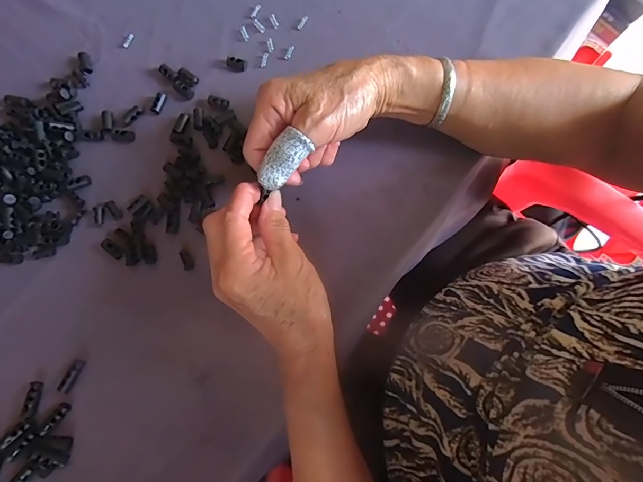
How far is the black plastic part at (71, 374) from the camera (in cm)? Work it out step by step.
Endpoints: (81, 359), (62, 392)
True size ≈ 3.0 cm
Size in the image = √((81 - 62)² + (392 - 359)²) = 38 px
Focal length ≈ 370 px
Distance from the camera = focal length · true size / size in the image = 370 · 3.0 / 38 = 29.2 cm
